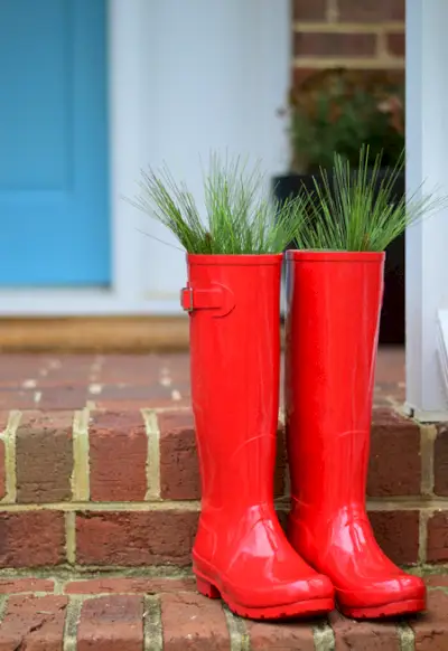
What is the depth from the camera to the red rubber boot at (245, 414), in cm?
216.7
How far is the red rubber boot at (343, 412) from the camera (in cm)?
218.0
